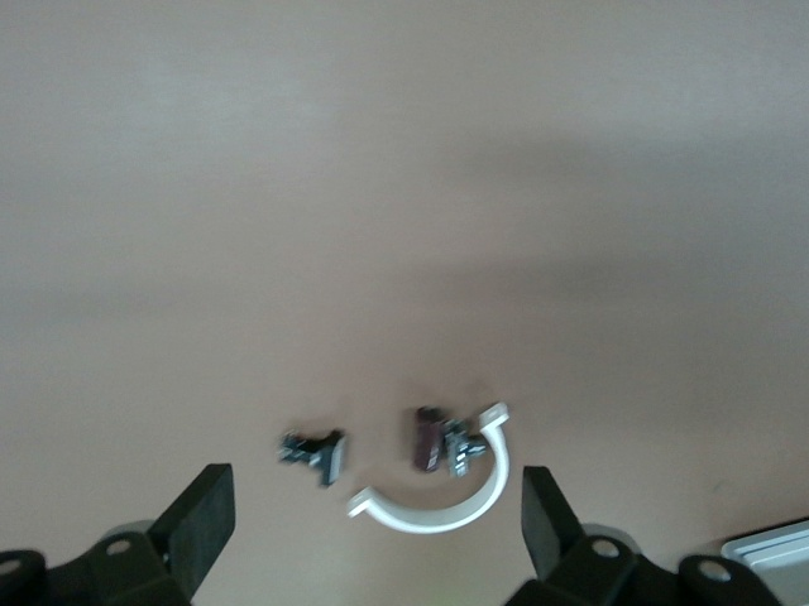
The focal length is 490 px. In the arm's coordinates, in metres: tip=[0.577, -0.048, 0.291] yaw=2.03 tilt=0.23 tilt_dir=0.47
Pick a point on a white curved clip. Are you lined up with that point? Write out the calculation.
White curved clip: at (402, 518)
Where the gripper would land: (395, 276)
Offset right in the picture ~ 0.002 m
Offset up in the picture ~ -0.267 m
Picture right, in the arm's axes = (cos(yaw), sin(yaw)) = (cos(2.03), sin(2.03)) = (-0.443, 0.896)
Picture up, in the arm's axes = (-sin(yaw), cos(yaw)) = (-0.896, -0.443)
Move = offset right * picture right + offset up * picture up = 0.002 * (-0.443, 0.896) + (-0.267) * (-0.896, -0.443) = (0.238, 0.120) m
New position = tip + move = (0.577, -0.048) + (0.238, 0.120) = (0.815, 0.072) m
Length of the move = sqrt(0.238**2 + 0.120**2) = 0.267 m
Lined up (within 0.02 m)? 0.267 >= 0.02, so no
